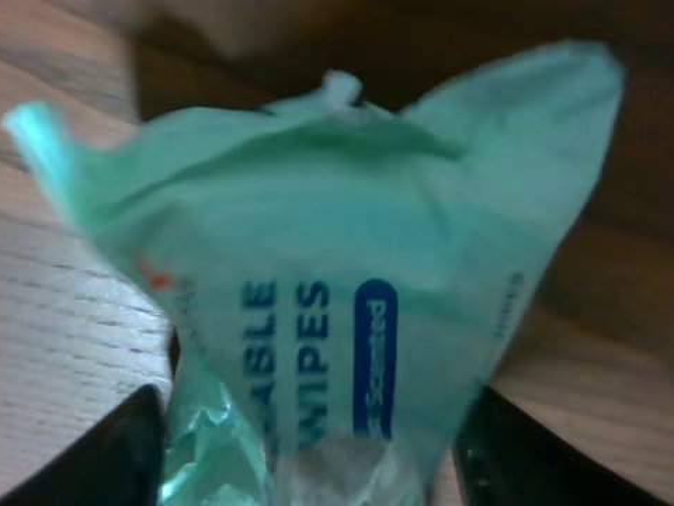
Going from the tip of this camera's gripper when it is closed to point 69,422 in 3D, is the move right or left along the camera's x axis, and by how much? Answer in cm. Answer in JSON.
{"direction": "left", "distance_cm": 5.6}

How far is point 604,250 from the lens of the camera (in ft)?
0.29

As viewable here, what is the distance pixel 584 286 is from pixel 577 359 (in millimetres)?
17

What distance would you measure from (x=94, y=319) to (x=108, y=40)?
0.06 metres

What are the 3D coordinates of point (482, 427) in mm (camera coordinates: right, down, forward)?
(25, 30, 81)

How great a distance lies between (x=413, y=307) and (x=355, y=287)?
11 mm

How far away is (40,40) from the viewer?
0.07m

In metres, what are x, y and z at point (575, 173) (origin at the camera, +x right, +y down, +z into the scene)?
(0.038, -0.013, 0.077)

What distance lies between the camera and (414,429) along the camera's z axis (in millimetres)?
87

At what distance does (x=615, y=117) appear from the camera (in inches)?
3.06

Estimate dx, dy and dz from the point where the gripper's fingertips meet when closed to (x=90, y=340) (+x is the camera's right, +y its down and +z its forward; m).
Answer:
(-0.045, -0.015, 0.001)

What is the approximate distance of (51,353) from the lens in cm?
9.7

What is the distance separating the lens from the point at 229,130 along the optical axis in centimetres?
7.3

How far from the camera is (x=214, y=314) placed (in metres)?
0.08

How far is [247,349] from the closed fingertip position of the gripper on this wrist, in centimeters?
2.5

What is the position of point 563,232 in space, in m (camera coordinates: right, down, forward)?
(0.038, -0.003, 0.081)

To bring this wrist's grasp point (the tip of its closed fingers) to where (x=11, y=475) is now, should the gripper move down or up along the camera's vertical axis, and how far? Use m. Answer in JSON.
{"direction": "down", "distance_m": 0.025}

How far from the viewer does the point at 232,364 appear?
0.08 m

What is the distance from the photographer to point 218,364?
0.259ft

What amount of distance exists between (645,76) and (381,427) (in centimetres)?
7.3

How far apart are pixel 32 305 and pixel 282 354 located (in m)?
0.06
